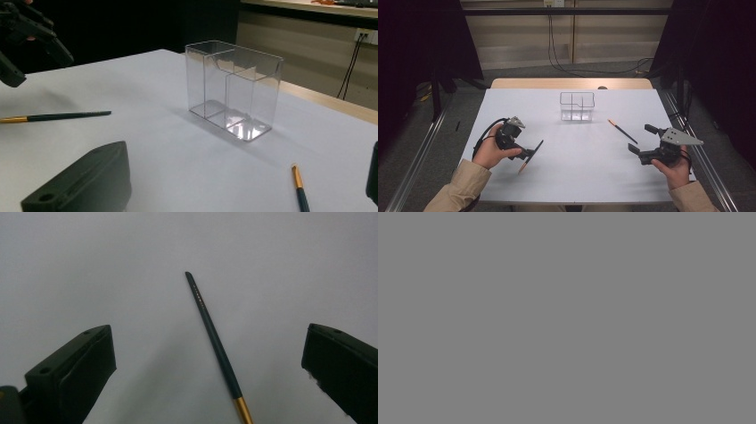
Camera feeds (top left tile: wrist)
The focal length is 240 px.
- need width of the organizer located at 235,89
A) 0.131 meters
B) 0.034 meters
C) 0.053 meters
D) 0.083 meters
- A)
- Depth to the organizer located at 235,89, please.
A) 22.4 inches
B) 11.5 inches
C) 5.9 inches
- B)
